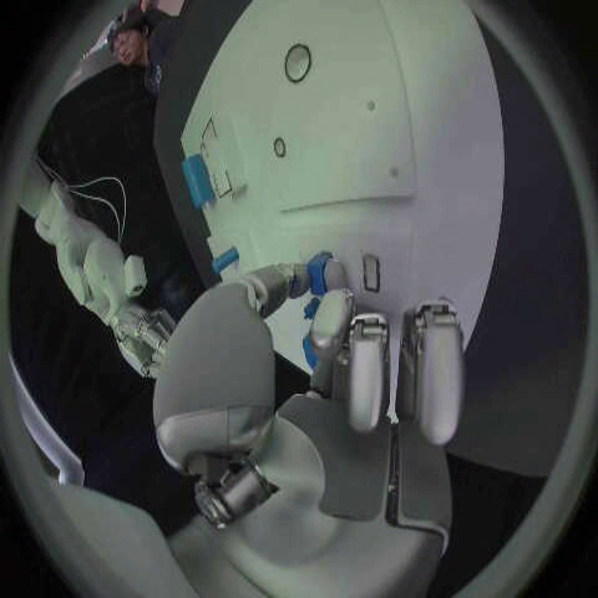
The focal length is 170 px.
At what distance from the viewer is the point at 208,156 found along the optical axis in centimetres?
15.9

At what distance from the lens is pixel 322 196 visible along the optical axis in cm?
10.7

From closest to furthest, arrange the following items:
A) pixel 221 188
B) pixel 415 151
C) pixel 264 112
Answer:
1. pixel 415 151
2. pixel 264 112
3. pixel 221 188

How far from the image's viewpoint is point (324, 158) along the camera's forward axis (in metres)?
0.093

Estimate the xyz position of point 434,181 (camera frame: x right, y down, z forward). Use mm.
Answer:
(71, -50, 66)

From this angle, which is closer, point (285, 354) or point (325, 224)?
point (325, 224)

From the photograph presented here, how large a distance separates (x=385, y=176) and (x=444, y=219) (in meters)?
0.039

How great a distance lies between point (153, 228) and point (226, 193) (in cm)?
58.8

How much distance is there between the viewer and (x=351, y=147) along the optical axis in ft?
0.262

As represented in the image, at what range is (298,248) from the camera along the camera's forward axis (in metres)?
0.150

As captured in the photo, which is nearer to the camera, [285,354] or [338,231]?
[338,231]

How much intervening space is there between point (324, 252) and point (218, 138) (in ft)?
0.462

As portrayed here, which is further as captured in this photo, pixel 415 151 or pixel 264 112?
pixel 264 112

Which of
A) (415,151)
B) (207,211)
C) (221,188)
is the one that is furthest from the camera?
(207,211)

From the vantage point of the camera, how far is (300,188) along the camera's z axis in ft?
0.377

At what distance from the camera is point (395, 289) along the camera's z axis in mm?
106

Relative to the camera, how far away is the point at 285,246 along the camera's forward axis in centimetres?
16.1

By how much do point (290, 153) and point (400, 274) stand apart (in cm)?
10.2

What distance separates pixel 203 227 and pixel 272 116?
0.264m

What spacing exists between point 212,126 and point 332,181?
13.9 cm

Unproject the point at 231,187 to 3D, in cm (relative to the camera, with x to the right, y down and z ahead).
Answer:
(-7.2, -9.0, 14.9)

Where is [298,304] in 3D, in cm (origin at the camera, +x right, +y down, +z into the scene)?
(-0.5, 0.6, 20.0)

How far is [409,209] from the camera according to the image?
8.1 cm
